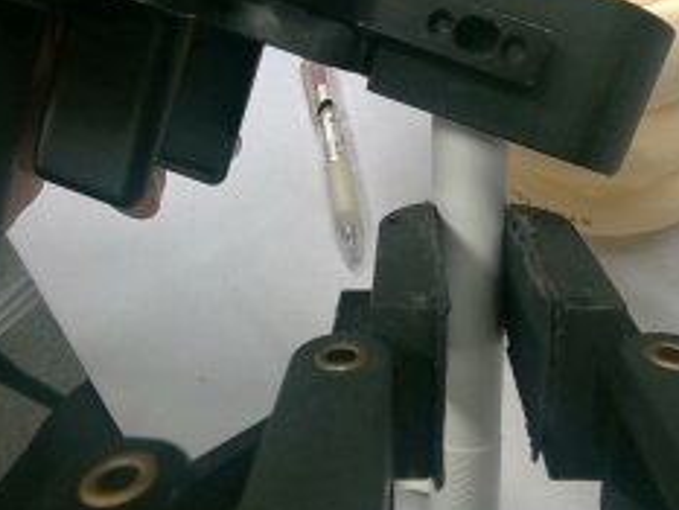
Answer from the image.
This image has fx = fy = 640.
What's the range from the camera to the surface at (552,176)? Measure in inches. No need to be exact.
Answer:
Its depth is about 8 inches.
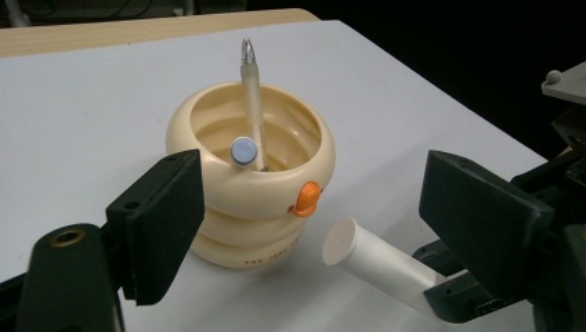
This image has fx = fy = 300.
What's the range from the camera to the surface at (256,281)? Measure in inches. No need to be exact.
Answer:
Its depth is about 8 inches.
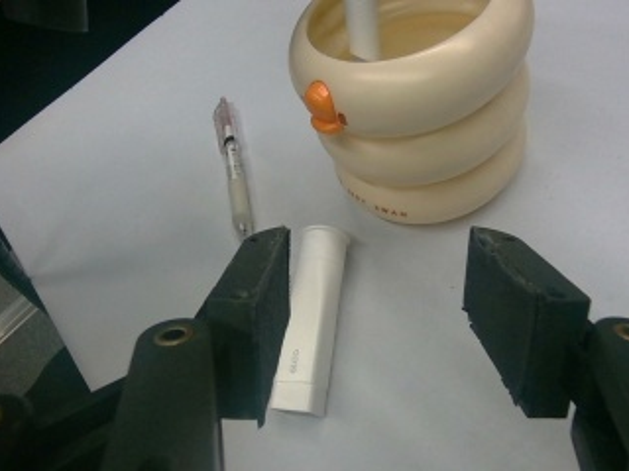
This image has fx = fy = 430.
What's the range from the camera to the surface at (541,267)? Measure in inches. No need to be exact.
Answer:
Its depth is about 3 inches.
